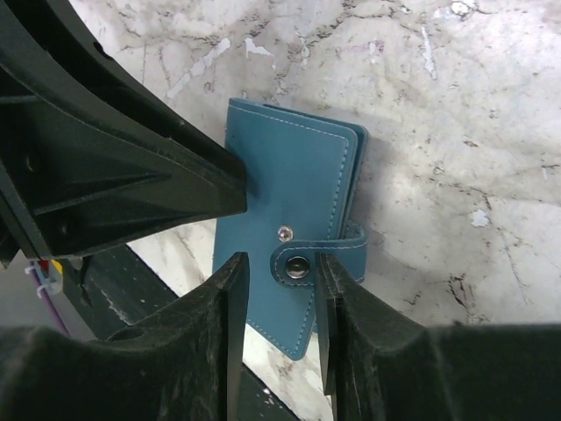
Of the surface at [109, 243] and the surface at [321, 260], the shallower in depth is the surface at [321, 260].
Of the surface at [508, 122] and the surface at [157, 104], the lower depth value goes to the surface at [508, 122].
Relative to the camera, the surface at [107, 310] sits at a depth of 35.1 cm.
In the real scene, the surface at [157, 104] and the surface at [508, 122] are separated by 13.5 cm, point to point.
